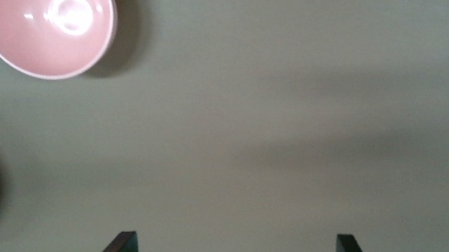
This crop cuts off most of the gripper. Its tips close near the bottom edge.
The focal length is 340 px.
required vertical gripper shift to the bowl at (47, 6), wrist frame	Up 0.160 m
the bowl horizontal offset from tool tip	Left 0.225 m
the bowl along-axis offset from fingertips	0.228 m
